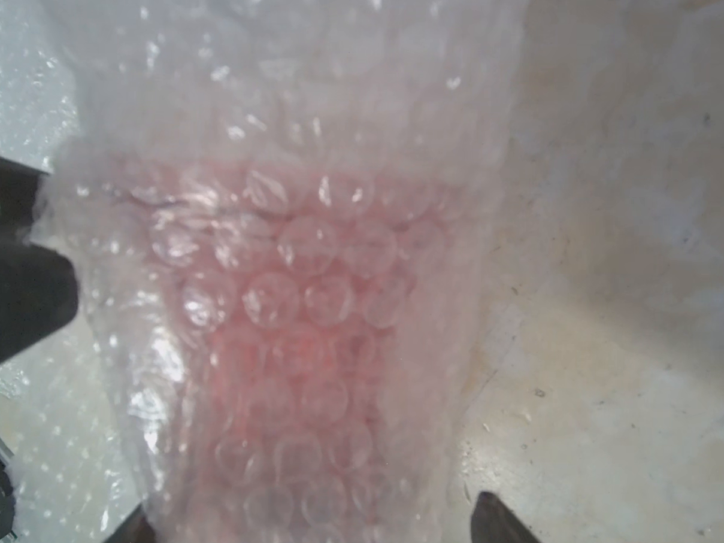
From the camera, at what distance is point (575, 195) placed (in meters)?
0.13

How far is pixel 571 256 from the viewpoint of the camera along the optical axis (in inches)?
5.38

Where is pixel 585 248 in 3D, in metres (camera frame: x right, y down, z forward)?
(0.070, -0.007, 0.135)

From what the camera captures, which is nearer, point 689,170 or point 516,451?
point 689,170

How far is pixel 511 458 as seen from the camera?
0.521 feet

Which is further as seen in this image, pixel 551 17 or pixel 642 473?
pixel 642 473

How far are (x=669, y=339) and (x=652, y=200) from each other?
0.131 ft

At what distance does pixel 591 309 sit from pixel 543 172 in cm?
4.4

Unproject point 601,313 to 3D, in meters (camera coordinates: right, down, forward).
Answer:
(0.075, 0.012, 0.138)

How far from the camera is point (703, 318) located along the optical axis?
0.423 ft

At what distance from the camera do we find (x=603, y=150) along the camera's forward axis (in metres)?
0.13

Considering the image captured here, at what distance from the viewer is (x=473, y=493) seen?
0.17 metres

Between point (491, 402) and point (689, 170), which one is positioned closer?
point (689, 170)

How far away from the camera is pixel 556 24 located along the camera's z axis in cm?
12.4

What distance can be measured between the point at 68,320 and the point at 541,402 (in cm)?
14.6

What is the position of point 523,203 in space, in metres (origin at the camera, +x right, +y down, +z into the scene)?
(0.052, -0.021, 0.138)

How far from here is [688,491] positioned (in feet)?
0.46

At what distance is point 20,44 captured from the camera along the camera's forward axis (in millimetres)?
201

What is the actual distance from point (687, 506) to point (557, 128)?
4.72 inches

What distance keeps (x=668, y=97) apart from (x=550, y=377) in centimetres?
8.6
